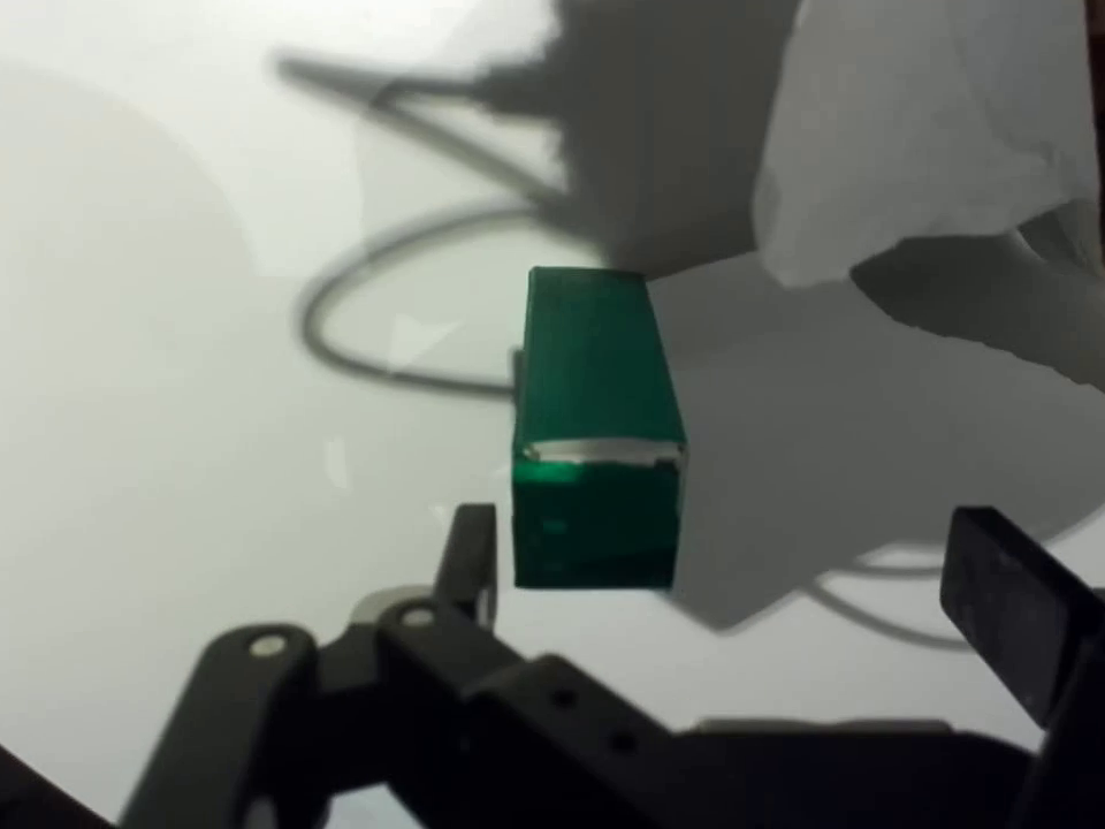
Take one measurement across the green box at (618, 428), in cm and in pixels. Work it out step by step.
Real size ≈ 3.3 cm
Opposite edges: (515, 427), (683, 429)
Size in the image = √((683 − 515)² + (429 − 427)²) = 168 px
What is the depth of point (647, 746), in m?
0.085
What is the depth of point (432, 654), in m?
0.107
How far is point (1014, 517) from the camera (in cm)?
30.8
